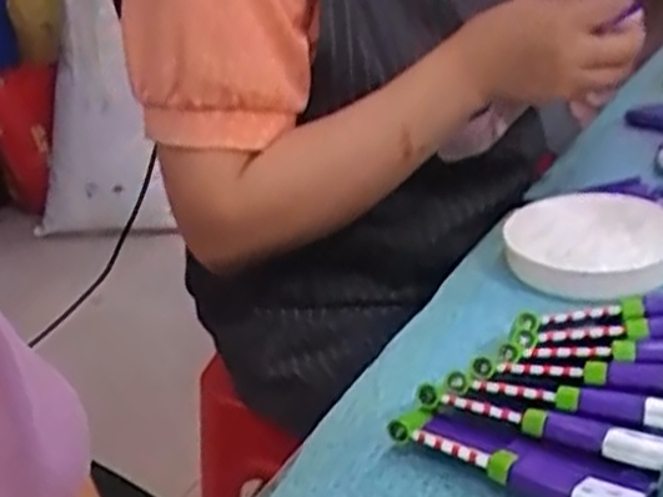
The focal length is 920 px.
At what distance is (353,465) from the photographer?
17.54 inches

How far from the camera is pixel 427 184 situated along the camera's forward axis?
0.762 m

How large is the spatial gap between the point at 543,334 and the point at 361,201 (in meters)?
0.302

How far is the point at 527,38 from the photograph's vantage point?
2.267ft

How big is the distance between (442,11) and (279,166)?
19.5 centimetres

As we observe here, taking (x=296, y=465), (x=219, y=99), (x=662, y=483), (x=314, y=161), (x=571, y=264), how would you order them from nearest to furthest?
(x=662, y=483)
(x=296, y=465)
(x=571, y=264)
(x=219, y=99)
(x=314, y=161)

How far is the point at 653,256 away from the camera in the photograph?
562 millimetres

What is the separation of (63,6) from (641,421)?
2335 millimetres

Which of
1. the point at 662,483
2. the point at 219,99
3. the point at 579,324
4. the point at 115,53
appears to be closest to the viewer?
the point at 662,483

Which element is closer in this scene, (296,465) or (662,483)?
(662,483)

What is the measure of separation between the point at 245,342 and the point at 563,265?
34.8cm

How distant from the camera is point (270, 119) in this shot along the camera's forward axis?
65.1cm

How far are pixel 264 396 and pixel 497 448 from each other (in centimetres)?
45.8

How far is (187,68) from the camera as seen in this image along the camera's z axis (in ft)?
2.057

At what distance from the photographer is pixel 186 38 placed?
61.9 cm

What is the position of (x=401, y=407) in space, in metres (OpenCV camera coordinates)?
(0.036, 0.081, 0.472)

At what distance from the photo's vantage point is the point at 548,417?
0.427 meters

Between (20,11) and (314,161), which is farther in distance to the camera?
(20,11)

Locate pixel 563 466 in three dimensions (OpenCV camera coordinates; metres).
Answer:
(0.100, 0.094, 0.402)

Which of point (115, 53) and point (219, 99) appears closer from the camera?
point (219, 99)

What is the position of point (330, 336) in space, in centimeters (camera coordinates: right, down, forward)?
(-0.1, 7.6, 79.9)

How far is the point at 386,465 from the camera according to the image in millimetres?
443

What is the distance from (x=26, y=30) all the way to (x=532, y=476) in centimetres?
246.5
